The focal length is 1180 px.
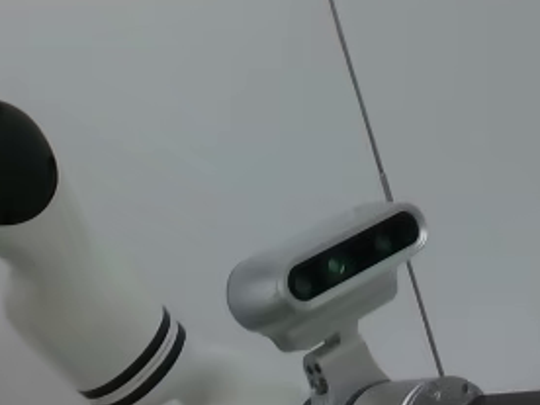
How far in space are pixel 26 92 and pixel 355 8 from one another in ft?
0.846

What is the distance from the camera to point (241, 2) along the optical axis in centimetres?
90.8

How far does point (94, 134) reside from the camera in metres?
0.909

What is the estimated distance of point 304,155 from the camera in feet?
3.024

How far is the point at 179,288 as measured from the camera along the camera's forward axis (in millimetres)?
923

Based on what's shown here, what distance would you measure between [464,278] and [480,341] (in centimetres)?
5.2

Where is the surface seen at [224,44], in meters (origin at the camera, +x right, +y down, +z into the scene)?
(-0.036, -0.122, 0.910)

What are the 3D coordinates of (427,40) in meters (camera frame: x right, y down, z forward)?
(0.124, -0.128, 0.922)

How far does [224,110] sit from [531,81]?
246 mm

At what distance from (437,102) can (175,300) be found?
0.837ft

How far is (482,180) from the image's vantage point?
36.85 inches

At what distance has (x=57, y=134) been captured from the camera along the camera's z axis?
90.7 centimetres

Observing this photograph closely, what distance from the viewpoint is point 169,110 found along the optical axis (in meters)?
0.911

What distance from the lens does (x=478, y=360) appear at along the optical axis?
0.949m

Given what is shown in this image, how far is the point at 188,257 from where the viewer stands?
3.025ft

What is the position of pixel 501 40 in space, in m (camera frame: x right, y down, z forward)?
(0.184, -0.129, 0.927)

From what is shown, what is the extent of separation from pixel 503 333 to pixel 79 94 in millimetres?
382

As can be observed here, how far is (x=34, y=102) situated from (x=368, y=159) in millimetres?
258
